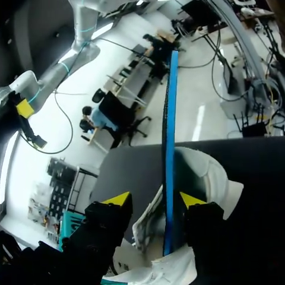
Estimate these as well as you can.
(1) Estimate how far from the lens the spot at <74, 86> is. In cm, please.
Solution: 264.1 cm.
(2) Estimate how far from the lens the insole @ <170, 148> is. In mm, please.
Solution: 92 mm.
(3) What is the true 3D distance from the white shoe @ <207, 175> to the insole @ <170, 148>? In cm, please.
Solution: 5.8 cm.
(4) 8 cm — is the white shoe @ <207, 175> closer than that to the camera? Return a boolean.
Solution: False
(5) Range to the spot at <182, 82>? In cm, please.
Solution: 205.2 cm.
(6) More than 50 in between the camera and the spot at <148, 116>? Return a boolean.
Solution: True
